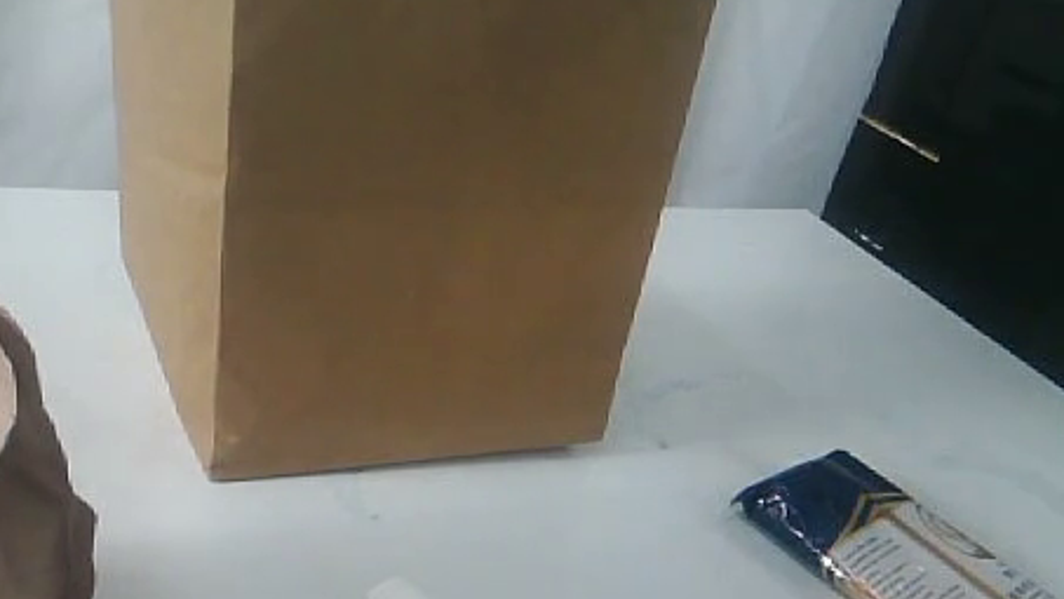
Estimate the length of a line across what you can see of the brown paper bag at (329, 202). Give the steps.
Real size ≈ 27.2 cm
Opposite edges: (120, 202), (663, 202)
Size in the image = 663 - 120 = 543 px
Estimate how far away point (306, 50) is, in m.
0.427
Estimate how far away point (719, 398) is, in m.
0.711
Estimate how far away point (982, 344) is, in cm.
88.1
